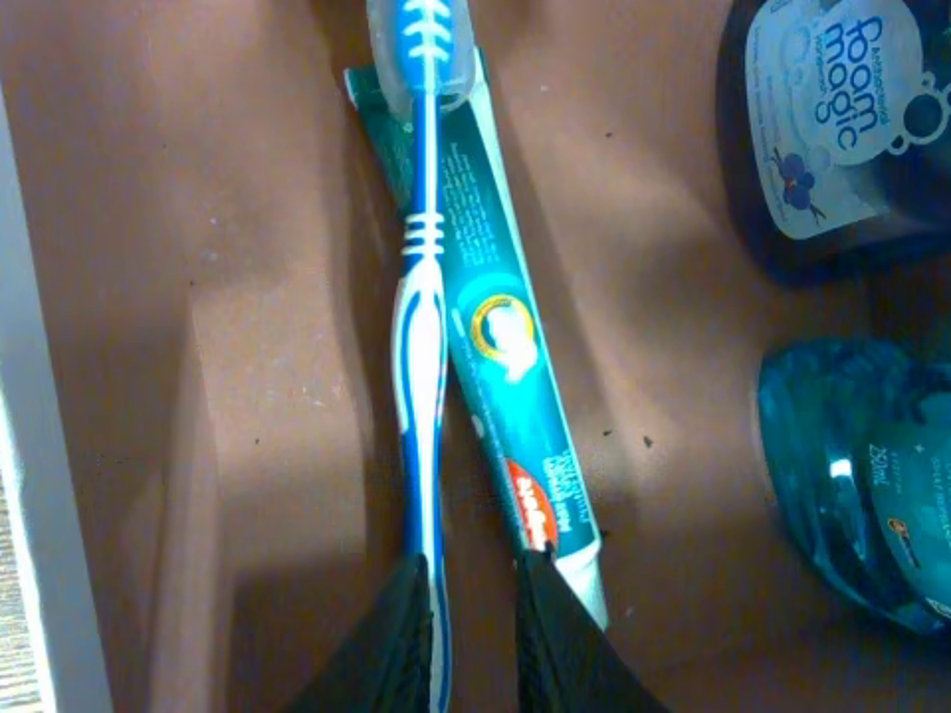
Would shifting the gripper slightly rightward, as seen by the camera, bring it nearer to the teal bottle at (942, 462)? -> Yes
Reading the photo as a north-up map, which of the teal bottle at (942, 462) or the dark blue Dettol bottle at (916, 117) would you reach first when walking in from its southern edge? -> The teal bottle
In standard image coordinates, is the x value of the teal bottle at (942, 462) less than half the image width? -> No
